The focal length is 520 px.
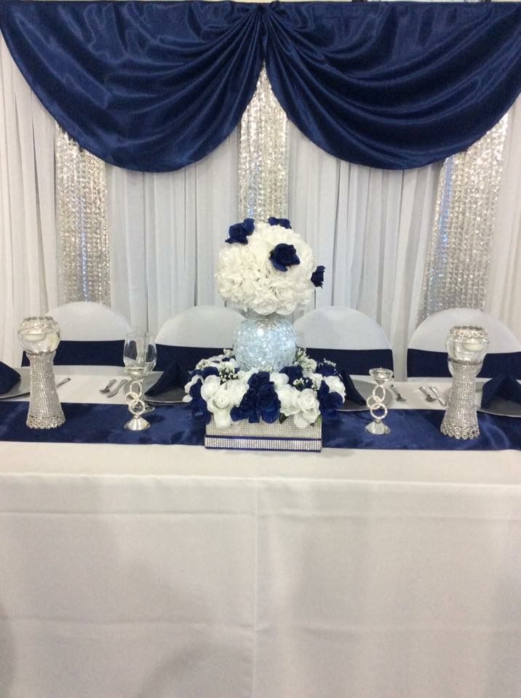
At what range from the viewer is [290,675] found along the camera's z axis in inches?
44.2

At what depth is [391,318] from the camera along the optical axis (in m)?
2.80

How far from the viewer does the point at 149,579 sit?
1.10m

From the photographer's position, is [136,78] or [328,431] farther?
[136,78]

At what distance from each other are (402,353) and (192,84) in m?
1.73

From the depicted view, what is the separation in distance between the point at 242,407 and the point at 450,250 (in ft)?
6.60

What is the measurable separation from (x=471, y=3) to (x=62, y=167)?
2.10m

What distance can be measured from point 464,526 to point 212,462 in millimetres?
534

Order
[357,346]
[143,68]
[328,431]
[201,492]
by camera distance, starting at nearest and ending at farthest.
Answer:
1. [201,492]
2. [328,431]
3. [357,346]
4. [143,68]

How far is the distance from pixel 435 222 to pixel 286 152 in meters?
0.85

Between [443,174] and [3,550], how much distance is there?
2481 mm

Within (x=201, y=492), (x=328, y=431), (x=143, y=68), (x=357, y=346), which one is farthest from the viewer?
(x=143, y=68)

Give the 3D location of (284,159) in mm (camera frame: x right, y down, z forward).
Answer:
(122, -948, 2611)

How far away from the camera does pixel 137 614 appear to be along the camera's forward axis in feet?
3.64

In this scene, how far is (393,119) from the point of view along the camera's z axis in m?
2.46

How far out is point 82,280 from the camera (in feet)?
9.23

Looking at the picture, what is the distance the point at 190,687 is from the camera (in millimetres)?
1124

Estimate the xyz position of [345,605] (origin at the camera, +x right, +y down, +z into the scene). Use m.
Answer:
(0.18, 0.54, 1.09)

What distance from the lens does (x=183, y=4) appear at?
2.36 m

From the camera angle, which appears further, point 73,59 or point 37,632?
point 73,59

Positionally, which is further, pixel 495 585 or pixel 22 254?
pixel 22 254

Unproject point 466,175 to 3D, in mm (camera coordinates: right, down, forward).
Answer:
(1031, -871, 2621)

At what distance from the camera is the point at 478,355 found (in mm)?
1195
